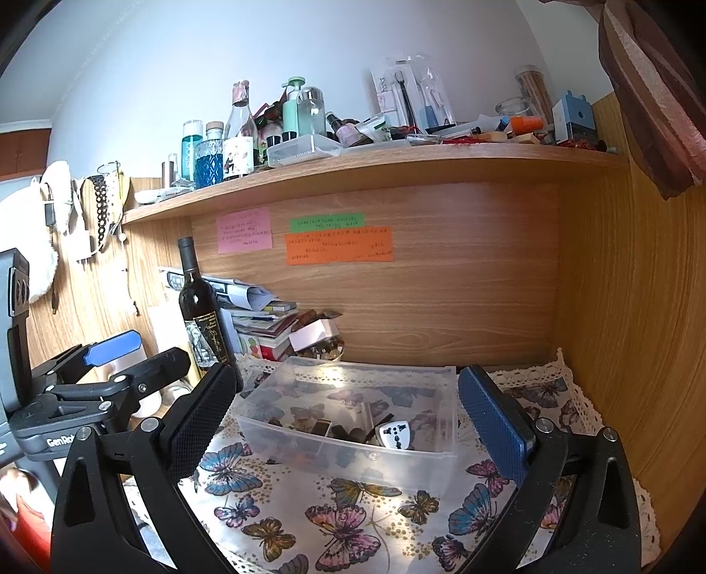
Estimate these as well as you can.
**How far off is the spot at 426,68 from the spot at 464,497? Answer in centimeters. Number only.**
60.5

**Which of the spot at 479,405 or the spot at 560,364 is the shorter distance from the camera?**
spot at 479,405

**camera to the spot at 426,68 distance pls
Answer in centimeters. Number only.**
32.7

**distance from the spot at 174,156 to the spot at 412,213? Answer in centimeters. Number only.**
44.3

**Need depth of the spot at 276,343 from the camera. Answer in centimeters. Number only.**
46.8

